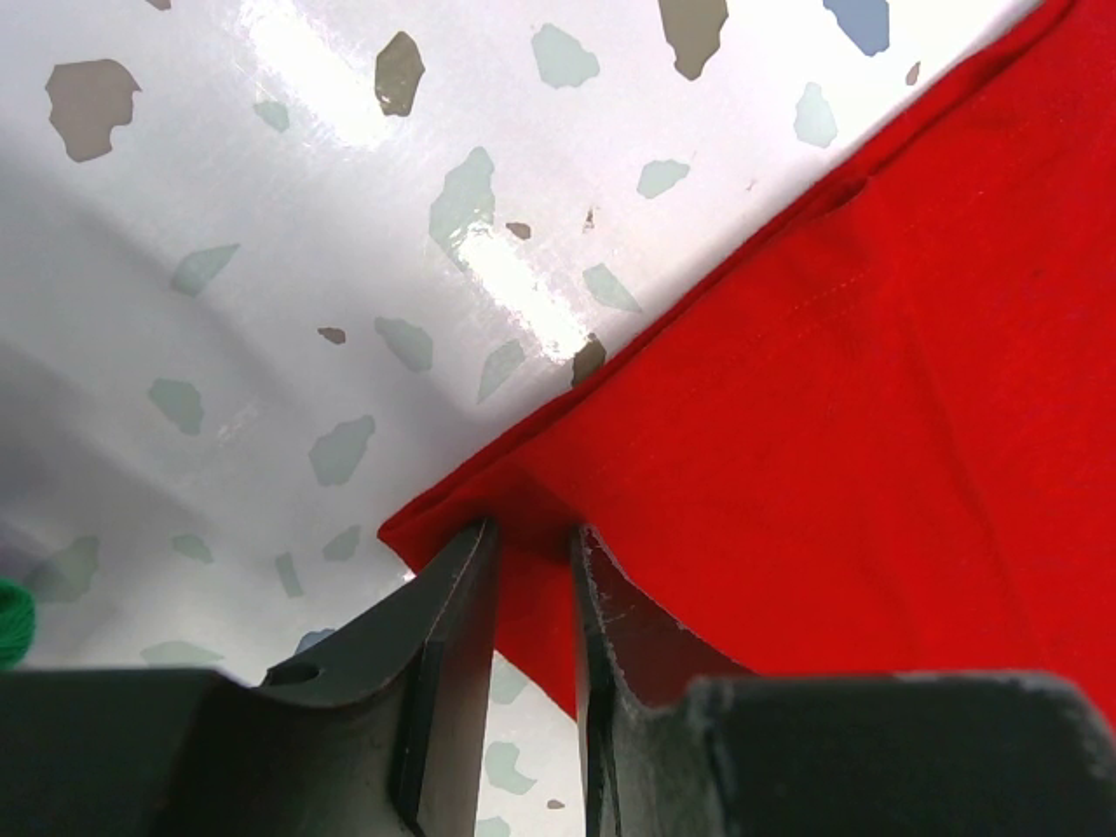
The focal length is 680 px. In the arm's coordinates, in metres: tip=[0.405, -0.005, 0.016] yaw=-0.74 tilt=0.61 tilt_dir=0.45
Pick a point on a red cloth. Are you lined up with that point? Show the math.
Red cloth: pixel (850, 457)
Spot straight below the gripper: (526, 526)
Error right in the image ≈ 0.083 m
Error up in the image ≈ 0.010 m
Image right, in the arm's axes = (cos(yaw), sin(yaw)) = (cos(-0.74), sin(-0.74)) = (0.738, -0.674)
Image up, in the arm's axes = (-sin(yaw), cos(yaw)) = (0.674, 0.738)
Move = error right × image right + error up × image up = 0.083 × (0.738, -0.674) + 0.010 × (0.674, 0.738) = (0.068, -0.049) m
New position = tip + move = (0.405, -0.005) + (0.068, -0.049) = (0.473, -0.054) m
Distance to move = √(0.068² + (-0.049)²) = 0.084 m
Lined up (within 0.02 m)? 0.084 ≥ 0.02, so no
